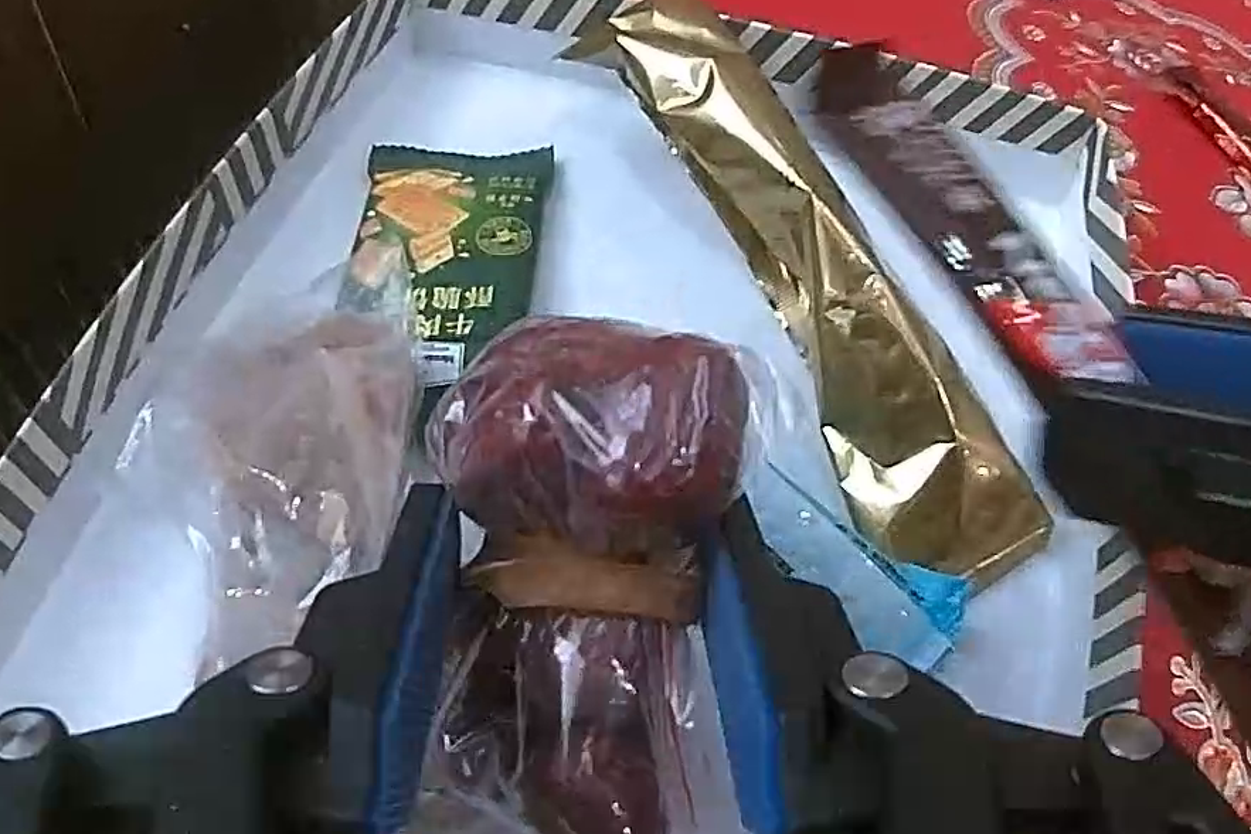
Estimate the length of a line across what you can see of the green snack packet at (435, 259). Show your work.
Actual size ≈ 4.7 cm
Endpoints: (355, 246), (532, 276)
Size in the image = √((532 − 355)² + (276 − 246)²) = 180 px
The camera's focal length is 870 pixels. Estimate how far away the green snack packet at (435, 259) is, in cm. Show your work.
Distance from the camera = focal length × actual size / size in the image = 870 × 4.7 / 180 = 22.7 cm
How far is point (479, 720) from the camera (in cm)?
10.3
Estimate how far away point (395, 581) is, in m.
0.095
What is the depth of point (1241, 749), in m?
0.138
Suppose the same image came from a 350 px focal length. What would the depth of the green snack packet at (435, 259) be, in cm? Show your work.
Distance from the camera = focal length × actual size / size in the image = 350 × 4.7 / 180 = 9.1 cm
